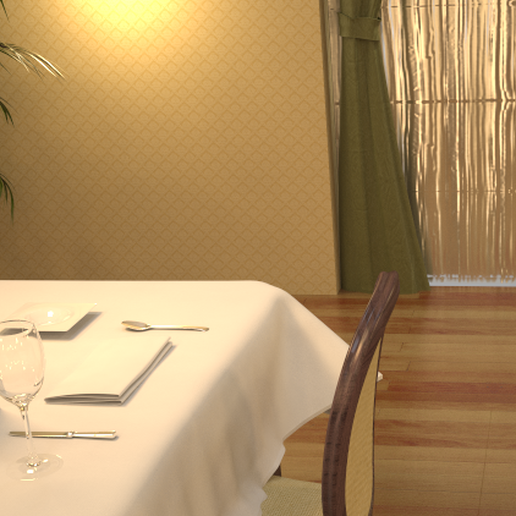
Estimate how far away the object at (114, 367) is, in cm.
198.5
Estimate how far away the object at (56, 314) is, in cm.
222.7
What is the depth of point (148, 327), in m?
2.174
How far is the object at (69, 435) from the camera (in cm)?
175.2
